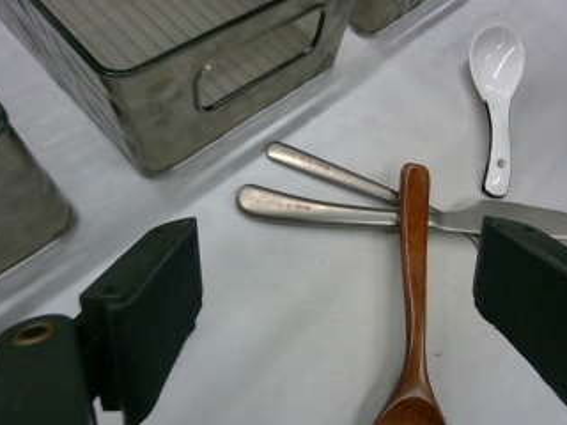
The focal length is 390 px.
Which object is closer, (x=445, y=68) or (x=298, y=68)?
(x=298, y=68)

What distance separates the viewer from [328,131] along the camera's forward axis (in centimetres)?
23.9

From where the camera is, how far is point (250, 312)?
0.613ft

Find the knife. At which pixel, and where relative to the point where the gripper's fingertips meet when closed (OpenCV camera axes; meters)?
(465, 218), offset (0.086, -0.004, 0.099)

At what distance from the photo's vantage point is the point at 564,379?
7.1 centimetres

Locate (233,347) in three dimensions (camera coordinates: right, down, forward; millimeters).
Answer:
(-23, 63, 179)

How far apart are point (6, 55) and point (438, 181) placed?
0.870 feet

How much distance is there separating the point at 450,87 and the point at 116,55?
0.737 feet

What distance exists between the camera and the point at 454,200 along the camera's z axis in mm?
228

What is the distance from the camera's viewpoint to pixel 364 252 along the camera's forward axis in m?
0.207

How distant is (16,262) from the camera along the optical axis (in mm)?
179

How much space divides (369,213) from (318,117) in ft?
0.238

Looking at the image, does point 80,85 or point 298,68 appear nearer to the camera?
point 80,85

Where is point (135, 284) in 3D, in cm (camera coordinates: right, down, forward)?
(-2.6, 1.3, 7.0)

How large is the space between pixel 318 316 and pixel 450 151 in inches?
5.55

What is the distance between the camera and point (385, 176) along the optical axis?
230mm

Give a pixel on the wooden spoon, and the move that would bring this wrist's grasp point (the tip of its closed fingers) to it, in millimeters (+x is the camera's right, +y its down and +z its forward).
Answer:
[413, 293], offset (46, 32, 70)

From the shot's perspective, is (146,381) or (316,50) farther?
(316,50)

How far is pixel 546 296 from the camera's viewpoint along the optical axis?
7.3cm
